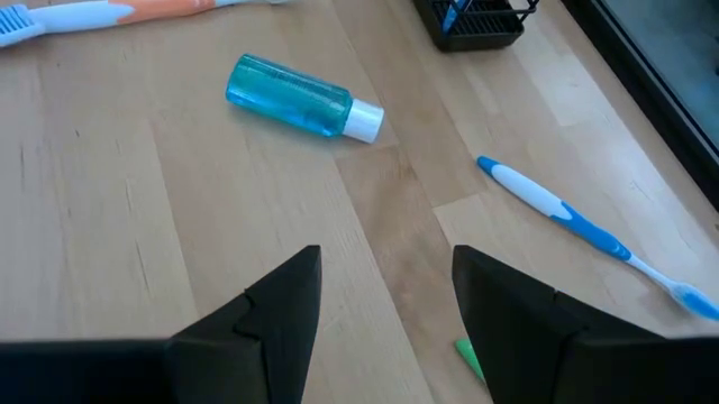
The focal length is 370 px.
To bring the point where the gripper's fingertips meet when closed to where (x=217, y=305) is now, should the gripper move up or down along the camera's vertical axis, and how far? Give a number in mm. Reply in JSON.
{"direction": "down", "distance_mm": 32}

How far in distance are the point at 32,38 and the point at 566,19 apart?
417 mm

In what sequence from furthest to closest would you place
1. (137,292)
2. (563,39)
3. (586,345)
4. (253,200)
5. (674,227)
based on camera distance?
(563,39) → (674,227) → (253,200) → (137,292) → (586,345)

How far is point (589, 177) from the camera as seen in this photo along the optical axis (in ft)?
0.882

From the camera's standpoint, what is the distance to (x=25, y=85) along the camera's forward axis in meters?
0.191

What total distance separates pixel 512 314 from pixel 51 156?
0.713 feet

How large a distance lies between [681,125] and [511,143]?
0.164 m

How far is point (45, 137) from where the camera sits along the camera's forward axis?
183 mm

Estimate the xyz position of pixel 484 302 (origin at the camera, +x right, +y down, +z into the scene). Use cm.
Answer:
(3.0, 2.4, 8.6)

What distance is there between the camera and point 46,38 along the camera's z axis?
204 mm

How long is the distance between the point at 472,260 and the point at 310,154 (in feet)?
0.472

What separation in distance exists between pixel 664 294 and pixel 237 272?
275 mm

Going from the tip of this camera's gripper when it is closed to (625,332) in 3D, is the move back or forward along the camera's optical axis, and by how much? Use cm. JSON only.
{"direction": "back", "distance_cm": 5.1}

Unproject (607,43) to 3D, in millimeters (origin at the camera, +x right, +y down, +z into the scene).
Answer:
(230, -144, 332)

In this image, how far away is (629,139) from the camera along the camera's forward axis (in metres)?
0.299

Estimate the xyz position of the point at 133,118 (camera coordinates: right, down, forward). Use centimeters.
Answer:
(-12.3, -4.4, 19.9)

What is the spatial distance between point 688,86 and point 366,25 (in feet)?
8.498

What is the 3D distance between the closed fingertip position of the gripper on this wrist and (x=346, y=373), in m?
0.093

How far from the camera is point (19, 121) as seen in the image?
183 mm

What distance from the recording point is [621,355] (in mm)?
48

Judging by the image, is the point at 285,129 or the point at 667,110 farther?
the point at 667,110

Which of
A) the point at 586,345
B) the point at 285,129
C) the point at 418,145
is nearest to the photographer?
the point at 586,345

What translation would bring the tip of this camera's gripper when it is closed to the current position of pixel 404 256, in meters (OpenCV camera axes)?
(0.016, 0.014, 0.097)

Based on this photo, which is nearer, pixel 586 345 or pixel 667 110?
pixel 586 345

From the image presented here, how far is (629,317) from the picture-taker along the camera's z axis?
0.748ft

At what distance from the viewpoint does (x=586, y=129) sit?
0.290 metres

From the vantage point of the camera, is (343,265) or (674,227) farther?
(674,227)
